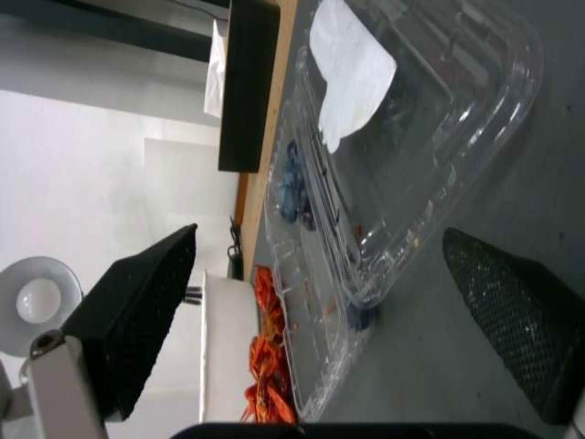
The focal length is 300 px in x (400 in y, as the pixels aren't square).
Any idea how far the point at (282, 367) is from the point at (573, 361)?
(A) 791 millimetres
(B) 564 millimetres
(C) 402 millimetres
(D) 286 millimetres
(D)
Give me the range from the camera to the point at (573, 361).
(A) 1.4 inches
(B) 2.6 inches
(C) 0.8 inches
(B)
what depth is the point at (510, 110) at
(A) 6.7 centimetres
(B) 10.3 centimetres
(B)
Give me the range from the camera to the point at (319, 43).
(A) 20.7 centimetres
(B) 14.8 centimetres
(A)
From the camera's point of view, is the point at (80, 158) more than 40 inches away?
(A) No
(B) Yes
(A)
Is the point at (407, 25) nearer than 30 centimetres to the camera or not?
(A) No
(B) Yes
(B)
